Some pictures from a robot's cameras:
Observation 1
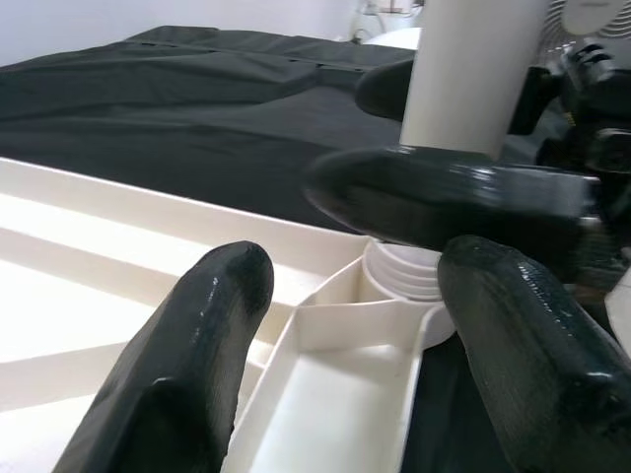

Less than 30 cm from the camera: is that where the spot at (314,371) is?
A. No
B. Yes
B. Yes
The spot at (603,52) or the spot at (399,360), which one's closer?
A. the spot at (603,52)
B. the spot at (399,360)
A. the spot at (603,52)
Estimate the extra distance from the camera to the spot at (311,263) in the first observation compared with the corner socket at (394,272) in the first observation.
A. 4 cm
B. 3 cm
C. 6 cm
C. 6 cm
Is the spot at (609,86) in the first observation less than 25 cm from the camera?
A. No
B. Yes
B. Yes
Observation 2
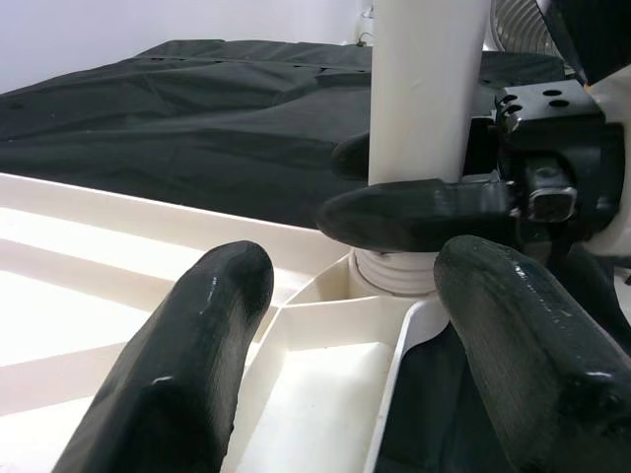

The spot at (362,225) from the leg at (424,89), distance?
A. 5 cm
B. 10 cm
A. 5 cm
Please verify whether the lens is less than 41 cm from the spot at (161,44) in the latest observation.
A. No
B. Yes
A. No
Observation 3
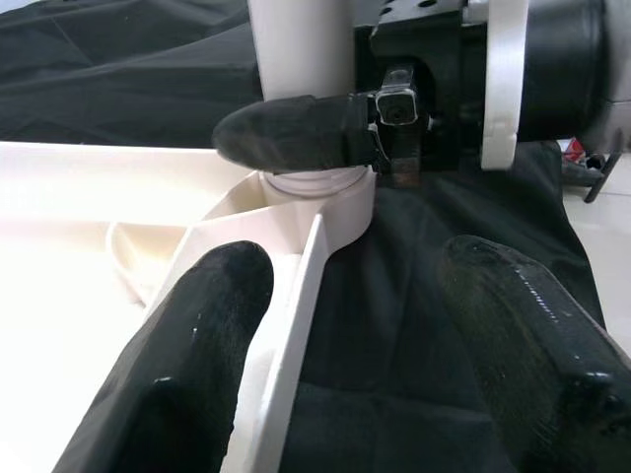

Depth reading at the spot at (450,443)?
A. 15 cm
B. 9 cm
A. 15 cm
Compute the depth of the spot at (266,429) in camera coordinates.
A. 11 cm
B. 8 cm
A. 11 cm
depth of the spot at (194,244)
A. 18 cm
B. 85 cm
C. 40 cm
A. 18 cm
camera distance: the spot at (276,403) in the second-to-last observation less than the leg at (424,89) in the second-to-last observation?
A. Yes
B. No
B. No
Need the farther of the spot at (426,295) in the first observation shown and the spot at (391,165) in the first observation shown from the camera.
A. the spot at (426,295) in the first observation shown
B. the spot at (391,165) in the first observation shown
A. the spot at (426,295) in the first observation shown
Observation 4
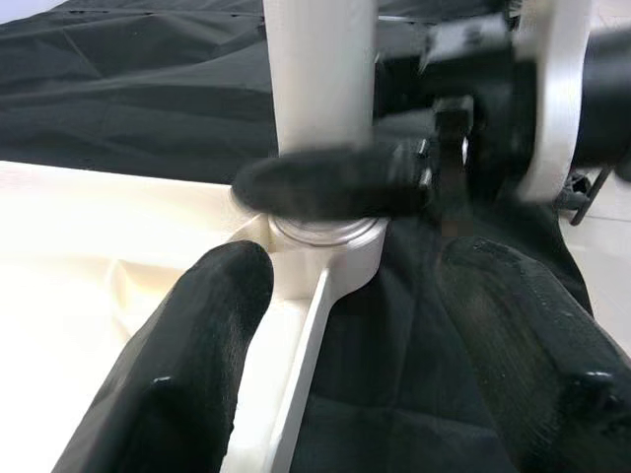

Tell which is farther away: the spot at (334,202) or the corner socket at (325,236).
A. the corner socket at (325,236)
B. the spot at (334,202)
A. the corner socket at (325,236)
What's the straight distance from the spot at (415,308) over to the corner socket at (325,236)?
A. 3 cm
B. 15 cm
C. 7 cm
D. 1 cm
C. 7 cm
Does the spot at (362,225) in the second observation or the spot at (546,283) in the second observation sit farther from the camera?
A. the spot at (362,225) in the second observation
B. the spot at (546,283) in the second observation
A. the spot at (362,225) in the second observation
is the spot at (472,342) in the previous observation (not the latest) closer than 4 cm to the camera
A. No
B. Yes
A. No
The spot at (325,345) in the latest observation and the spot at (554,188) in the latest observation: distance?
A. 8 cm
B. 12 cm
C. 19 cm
B. 12 cm
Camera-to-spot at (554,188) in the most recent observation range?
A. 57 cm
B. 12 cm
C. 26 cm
B. 12 cm
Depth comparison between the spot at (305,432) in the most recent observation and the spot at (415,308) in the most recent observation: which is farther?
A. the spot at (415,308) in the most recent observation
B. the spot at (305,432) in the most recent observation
A. the spot at (415,308) in the most recent observation
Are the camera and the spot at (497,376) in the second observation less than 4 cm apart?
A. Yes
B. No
B. No
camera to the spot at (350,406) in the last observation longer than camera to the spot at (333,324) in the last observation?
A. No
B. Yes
A. No
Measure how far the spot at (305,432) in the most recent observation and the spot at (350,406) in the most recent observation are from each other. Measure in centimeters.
2 cm
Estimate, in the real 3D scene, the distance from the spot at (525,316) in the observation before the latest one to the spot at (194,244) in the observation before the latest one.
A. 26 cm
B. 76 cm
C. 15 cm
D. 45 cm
C. 15 cm
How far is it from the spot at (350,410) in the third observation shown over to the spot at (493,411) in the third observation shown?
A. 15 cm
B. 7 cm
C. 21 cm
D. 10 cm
D. 10 cm
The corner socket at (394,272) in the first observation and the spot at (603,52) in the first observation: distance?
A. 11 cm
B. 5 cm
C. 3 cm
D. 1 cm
A. 11 cm
